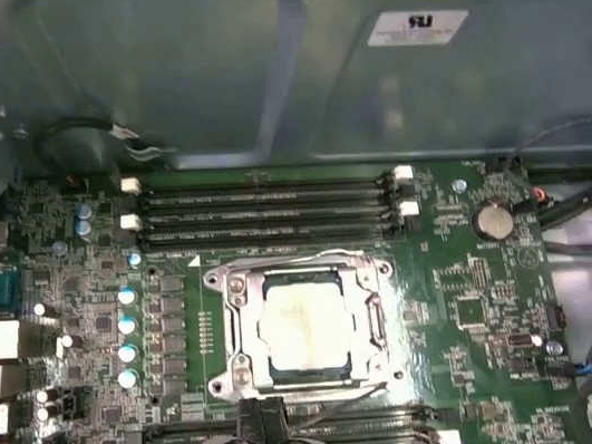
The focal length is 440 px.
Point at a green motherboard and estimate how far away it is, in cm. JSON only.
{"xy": [231, 278], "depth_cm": 23.5}
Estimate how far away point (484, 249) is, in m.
0.250
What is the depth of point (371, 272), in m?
0.239
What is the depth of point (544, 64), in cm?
17.6
